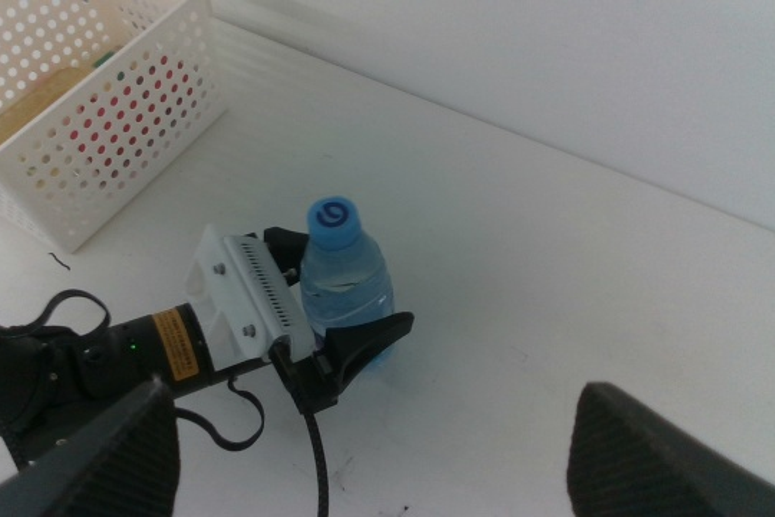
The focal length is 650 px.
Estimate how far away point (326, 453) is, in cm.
47.8
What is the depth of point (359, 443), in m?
0.480
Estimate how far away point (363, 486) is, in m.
0.461
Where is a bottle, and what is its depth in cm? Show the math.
Position in the image: (342, 273)
Endpoints: (301, 274), (380, 250)
Span in the image = √((380 - 301)² + (274 - 250)²) = 83 px
Real span ≈ 5.3 cm
Distance = focal length × real span / span in the image = 650 × 5.3 / 83 = 41.5 cm
